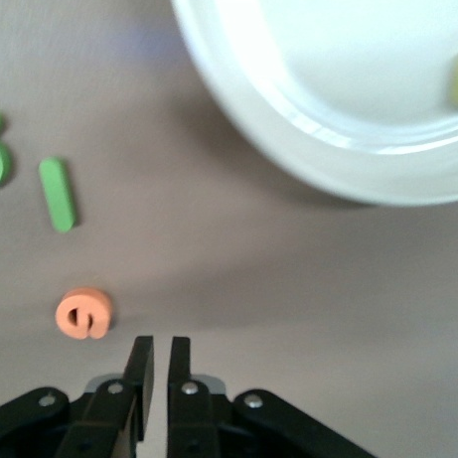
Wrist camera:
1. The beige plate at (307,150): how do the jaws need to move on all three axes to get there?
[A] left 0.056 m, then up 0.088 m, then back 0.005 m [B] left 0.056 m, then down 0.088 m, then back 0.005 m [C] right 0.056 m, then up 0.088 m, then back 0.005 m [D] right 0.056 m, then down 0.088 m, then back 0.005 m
C
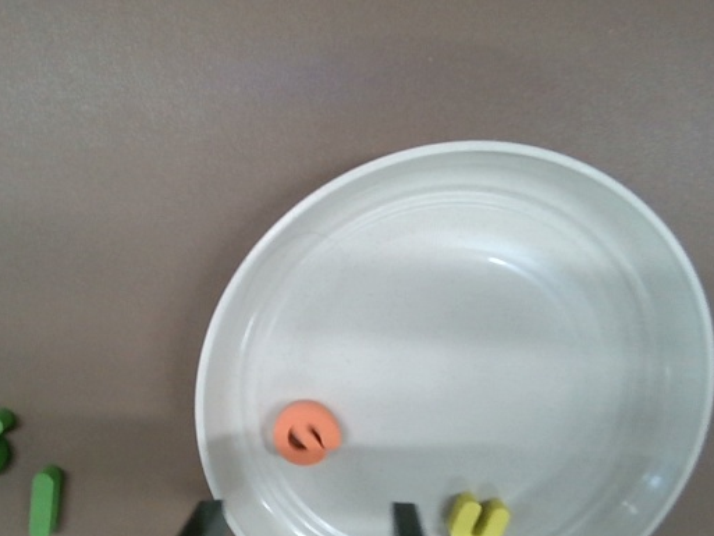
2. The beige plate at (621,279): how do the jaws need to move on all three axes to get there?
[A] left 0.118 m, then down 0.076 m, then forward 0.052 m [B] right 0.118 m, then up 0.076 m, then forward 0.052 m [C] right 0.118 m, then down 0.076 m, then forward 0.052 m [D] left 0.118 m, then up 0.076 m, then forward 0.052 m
B
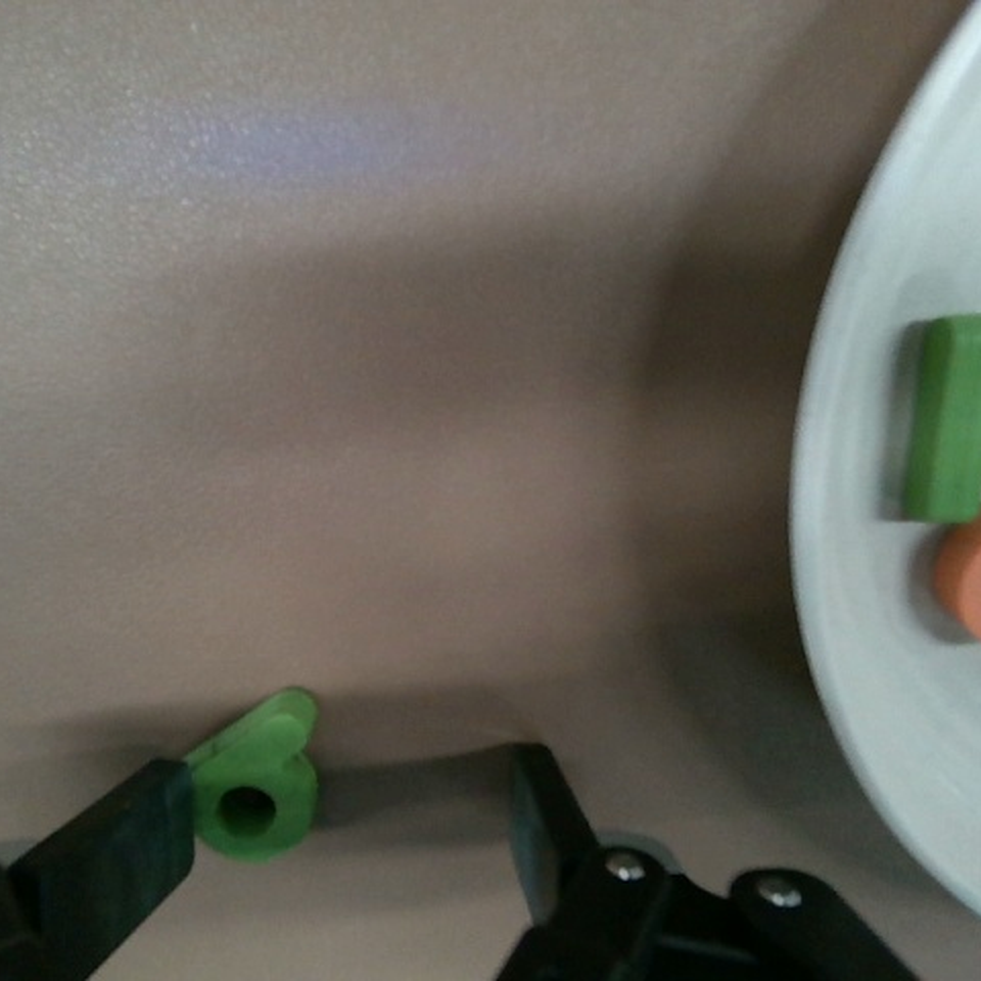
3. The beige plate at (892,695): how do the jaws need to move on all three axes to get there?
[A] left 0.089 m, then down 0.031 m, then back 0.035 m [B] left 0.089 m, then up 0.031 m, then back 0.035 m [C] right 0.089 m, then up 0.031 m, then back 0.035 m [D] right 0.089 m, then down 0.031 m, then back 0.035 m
C
